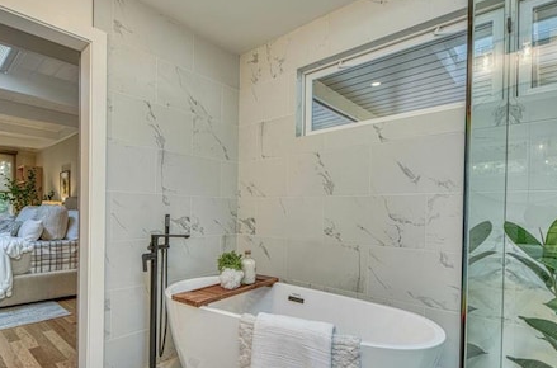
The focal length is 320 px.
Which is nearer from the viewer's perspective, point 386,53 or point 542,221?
point 542,221

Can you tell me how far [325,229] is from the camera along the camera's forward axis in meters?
2.27

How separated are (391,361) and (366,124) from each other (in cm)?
140

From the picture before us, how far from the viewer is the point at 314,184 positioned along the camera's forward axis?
2344 mm

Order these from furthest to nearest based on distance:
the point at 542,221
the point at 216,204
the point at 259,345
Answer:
the point at 216,204 > the point at 542,221 > the point at 259,345

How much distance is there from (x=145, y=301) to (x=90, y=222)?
0.66 meters

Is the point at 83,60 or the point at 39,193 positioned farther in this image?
the point at 39,193

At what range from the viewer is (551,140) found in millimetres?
1653

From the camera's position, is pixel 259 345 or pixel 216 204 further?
pixel 216 204

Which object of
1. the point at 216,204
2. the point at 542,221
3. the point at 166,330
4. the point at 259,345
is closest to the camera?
the point at 259,345

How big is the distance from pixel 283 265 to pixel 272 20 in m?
1.77

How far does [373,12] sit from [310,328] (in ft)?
6.31

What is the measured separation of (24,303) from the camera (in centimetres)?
305

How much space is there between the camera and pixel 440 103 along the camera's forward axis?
2057 mm

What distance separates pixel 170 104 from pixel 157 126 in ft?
0.65

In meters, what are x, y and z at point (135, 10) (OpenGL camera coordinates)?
(-0.95, 1.12, -2.07)

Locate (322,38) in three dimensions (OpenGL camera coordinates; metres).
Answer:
(0.28, 0.99, -2.40)

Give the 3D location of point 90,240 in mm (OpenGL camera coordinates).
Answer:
(-1115, -334, -1733)

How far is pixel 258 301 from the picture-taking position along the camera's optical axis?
7.06 ft

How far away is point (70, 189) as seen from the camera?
514 centimetres

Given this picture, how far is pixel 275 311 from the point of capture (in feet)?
7.00

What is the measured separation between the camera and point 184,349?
161 centimetres

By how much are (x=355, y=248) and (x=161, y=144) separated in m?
1.47
